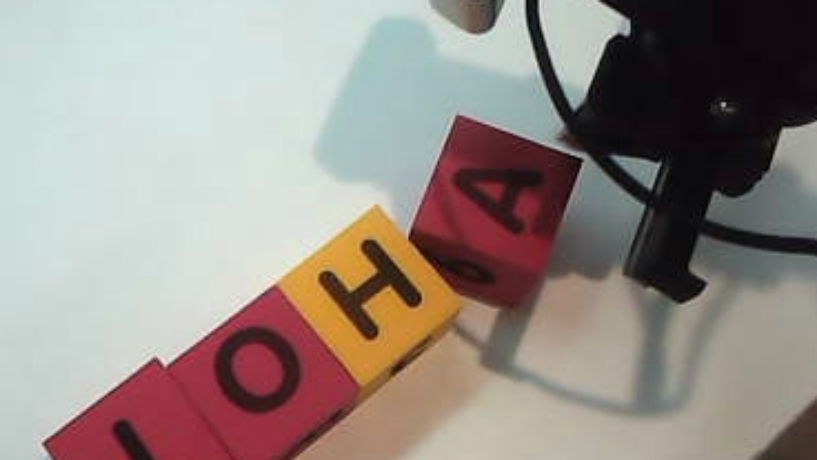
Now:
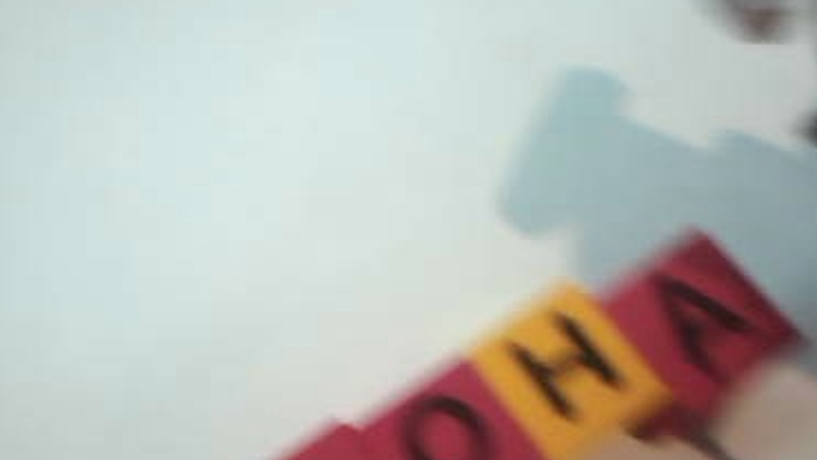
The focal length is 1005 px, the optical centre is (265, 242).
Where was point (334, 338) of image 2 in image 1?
[146, 284]
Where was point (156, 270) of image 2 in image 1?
out of view
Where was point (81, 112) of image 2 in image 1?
out of view
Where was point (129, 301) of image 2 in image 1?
out of view
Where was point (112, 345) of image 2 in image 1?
out of view
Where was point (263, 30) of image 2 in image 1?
out of view
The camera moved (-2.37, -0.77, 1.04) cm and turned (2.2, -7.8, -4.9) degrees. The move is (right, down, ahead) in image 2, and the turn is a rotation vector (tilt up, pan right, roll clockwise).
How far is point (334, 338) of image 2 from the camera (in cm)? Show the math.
In image 1: (146, 284)
Lens distortion: small
Corrected for the turn = (146, 284) rotated by (-2.2, 7.8, 4.9) degrees = (278, 318)
Disparity in x = 278 − 334 = -56 px
Pixels from centre = 278 − 265 = 13 px
Depth = (focal length × move right − pixels from centre × move ahead) ÷ disparity = (1005 × (-2.37) − 13 × 1.04) ÷ (-56) = (-2381.85 − 13.52) ÷ (-56) = -2395.37 ÷ (-56) = 42.8 cm
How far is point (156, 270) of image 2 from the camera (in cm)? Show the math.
In image 1: out of view, so can't triangulate
Depth by eye ≈ 45.0 cm
